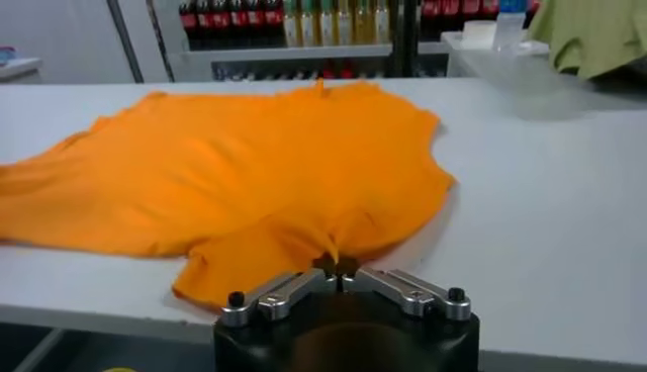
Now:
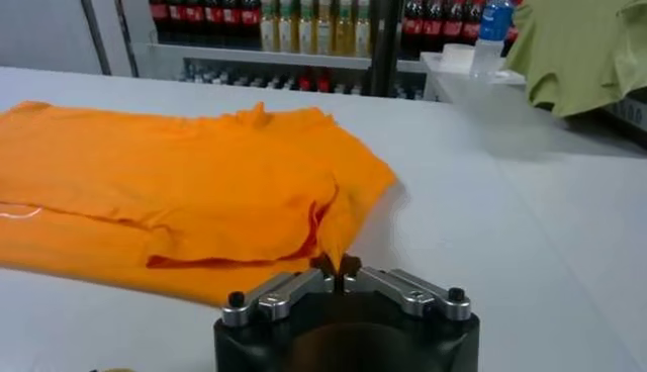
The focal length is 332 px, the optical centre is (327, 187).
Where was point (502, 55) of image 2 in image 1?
[524, 26]
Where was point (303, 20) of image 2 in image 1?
[324, 14]
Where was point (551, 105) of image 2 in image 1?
[576, 69]
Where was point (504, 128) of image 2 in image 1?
[532, 95]
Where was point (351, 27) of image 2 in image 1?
[370, 16]
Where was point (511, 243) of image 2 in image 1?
[545, 187]
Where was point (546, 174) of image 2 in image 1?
[574, 131]
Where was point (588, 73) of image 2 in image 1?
[611, 33]
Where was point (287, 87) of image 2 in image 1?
[312, 80]
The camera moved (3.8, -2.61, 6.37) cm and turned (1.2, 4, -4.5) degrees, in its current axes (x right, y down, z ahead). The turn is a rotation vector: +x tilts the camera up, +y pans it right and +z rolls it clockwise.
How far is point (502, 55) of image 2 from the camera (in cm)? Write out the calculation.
Match in image 1: (524, 26)
Lens distortion: small
Corrected for the turn = (524, 26) rotated by (-1.2, -4, 4.5) degrees = (503, 55)
Disparity in x = 503 − 502 = 1 px, too small to triangulate
Estimated depth ≈ 122.4 cm
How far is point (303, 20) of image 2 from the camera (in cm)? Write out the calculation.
Match in image 1: (324, 14)
Lens distortion: small
Corrected for the turn = (324, 14) rotated by (-1.2, -4, 4.5) degrees = (314, 22)
Disparity in x = 314 − 303 = 11 px
Pixels from centre = 314 − 327 = -13 px
Depth = (focal length × move right − pixels from centre × move ahead) ÷ disparity = (332 × 3.8 − (-13) × 6.37) ÷ 11 = (1261.6 − (-82.81)) ÷ 11 = 1344.41 ÷ 11 = 122.2 cm
